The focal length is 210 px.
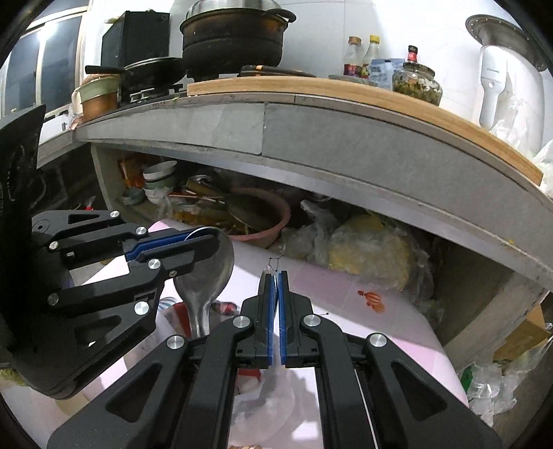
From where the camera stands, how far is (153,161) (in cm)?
94.0

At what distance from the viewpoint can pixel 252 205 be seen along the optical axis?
60.8 centimetres

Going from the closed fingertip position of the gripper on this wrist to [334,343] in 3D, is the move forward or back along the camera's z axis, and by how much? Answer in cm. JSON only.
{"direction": "back", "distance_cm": 6.4}

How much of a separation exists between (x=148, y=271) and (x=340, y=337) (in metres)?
0.09

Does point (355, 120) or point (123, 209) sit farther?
point (123, 209)

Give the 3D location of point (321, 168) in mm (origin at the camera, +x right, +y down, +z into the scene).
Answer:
(44, -55, 186)

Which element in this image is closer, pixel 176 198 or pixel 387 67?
pixel 387 67

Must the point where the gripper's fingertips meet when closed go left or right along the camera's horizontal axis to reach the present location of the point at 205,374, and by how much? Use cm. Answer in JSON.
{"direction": "left", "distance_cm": 2.2}

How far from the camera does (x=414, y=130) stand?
0.13m

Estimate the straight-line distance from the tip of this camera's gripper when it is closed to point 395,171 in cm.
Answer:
13.4

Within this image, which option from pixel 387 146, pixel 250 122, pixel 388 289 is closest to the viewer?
pixel 387 146

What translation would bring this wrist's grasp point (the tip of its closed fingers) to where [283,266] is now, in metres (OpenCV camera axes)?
(0.018, 0.034, 0.261)

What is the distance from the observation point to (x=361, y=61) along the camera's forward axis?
0.46 meters

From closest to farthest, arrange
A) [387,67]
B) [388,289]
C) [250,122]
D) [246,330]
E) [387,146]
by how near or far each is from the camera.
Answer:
[246,330], [387,146], [250,122], [388,289], [387,67]

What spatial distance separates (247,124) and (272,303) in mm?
183

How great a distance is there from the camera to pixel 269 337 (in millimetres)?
73

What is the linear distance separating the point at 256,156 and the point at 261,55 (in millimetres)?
367

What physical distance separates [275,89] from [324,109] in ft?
0.19

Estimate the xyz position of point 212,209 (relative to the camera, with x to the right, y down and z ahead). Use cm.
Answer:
(-17.5, -5.4, 58.6)

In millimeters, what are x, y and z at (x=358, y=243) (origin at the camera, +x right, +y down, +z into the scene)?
(154, 28, 364)

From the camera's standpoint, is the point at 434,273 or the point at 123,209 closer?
the point at 434,273

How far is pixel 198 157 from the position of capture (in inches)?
11.32

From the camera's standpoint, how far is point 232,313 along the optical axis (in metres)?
0.14

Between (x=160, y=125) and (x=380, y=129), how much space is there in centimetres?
30.3

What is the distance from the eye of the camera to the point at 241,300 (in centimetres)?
33.4

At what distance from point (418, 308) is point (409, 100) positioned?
1.414 feet

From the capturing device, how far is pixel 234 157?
0.763 ft
